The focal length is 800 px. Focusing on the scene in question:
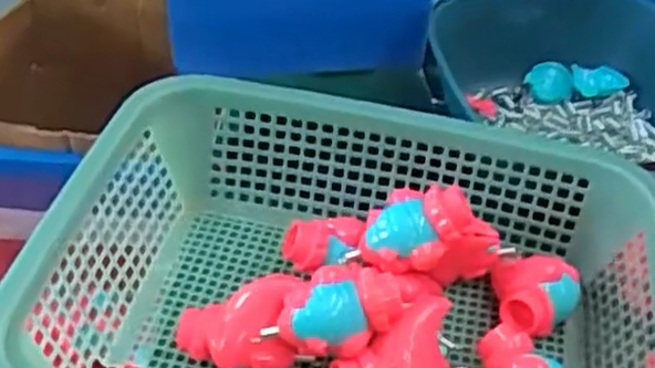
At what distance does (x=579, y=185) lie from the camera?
0.52 meters

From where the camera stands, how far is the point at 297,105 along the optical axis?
53.1 cm

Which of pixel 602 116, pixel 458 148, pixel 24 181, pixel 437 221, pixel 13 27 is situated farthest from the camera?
pixel 13 27

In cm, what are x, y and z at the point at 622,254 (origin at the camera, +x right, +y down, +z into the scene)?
(18.6, 4.5, 49.6)

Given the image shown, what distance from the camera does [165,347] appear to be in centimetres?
48.9

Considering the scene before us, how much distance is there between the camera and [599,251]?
0.52 m

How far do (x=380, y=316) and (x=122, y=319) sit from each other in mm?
165

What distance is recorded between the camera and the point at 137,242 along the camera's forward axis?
0.51 metres

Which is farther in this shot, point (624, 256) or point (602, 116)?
point (602, 116)

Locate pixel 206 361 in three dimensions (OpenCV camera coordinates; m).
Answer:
(-0.072, 0.106, 0.476)

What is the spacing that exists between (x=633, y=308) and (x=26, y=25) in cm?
109.9

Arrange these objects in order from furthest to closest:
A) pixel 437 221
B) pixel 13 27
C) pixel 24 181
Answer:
pixel 13 27 → pixel 24 181 → pixel 437 221

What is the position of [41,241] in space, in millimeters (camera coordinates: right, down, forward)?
(-150, 30, 423)

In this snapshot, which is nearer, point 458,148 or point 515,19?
point 458,148

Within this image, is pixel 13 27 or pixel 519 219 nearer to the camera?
pixel 519 219

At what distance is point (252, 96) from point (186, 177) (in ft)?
0.25

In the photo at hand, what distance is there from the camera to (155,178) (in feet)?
1.74

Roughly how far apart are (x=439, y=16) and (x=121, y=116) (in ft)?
0.90

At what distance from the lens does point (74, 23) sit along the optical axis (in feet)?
4.23

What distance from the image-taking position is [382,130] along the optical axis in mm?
529

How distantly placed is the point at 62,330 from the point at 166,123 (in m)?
0.16

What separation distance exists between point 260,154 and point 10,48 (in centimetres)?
88.9

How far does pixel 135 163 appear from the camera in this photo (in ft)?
1.67
